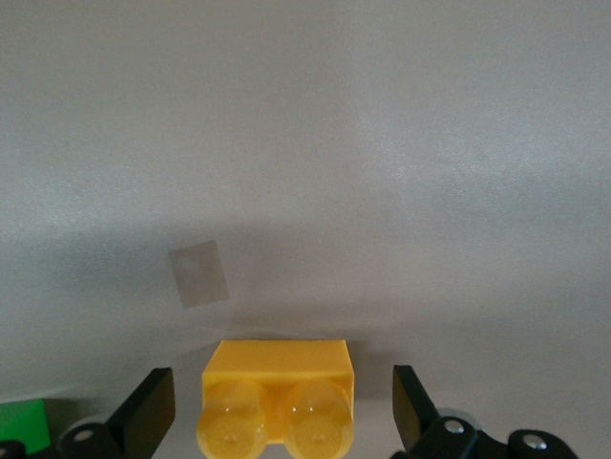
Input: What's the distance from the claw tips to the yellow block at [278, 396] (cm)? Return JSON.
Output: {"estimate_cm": 1.4}
